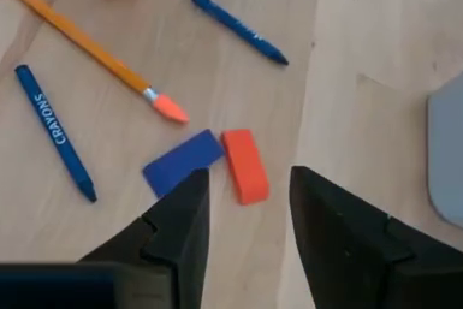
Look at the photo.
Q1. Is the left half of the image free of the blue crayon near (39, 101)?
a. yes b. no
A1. b. no

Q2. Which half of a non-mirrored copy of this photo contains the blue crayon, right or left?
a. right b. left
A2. b. left

